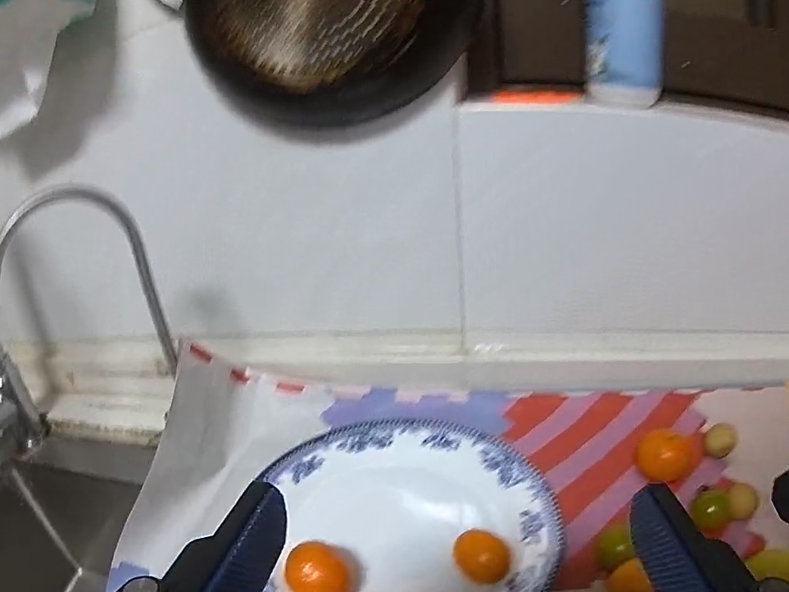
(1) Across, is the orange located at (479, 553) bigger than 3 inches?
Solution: No.
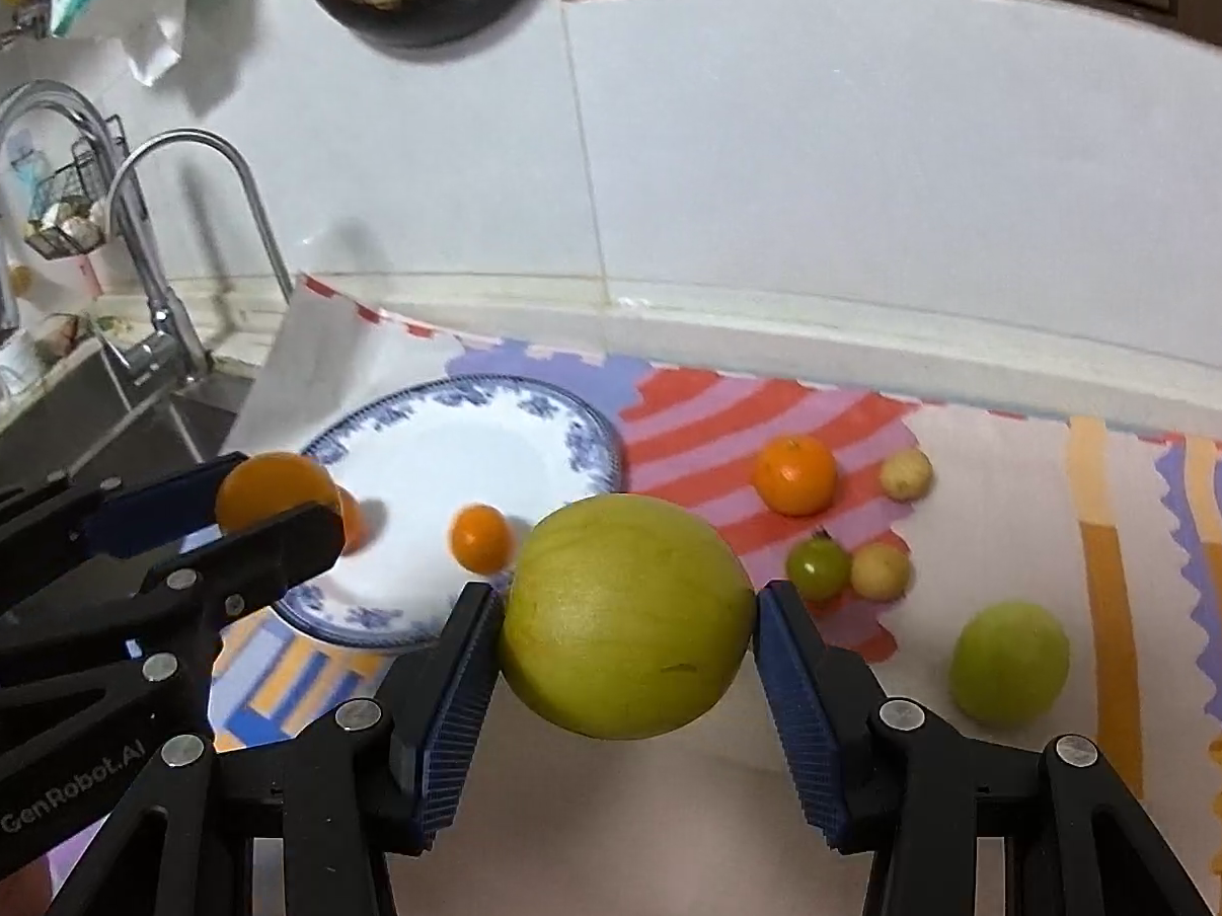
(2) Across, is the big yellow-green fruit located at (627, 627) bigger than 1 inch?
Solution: Yes.
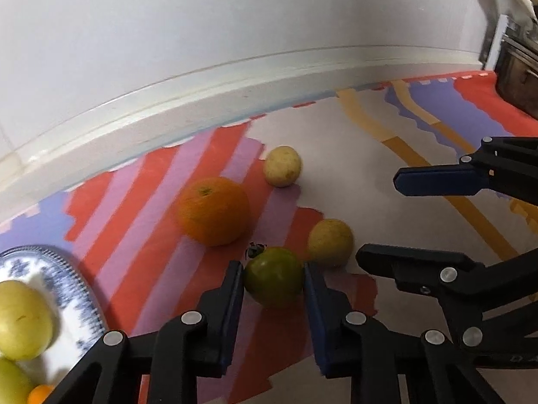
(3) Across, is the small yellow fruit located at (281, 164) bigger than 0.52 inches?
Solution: Yes.
